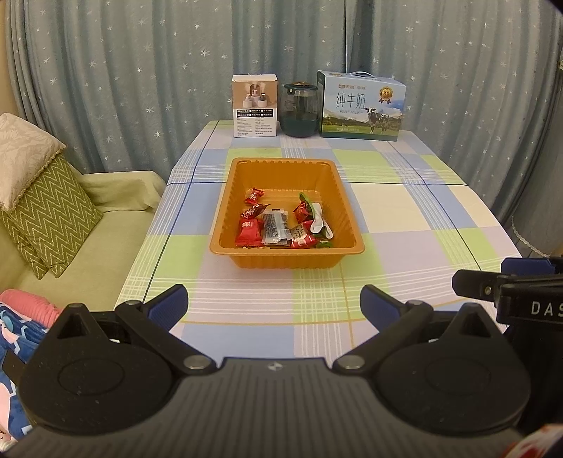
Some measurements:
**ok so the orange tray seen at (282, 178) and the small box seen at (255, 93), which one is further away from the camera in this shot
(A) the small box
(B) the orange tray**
A

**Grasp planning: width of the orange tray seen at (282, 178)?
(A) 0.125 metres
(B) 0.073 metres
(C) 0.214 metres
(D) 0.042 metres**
C

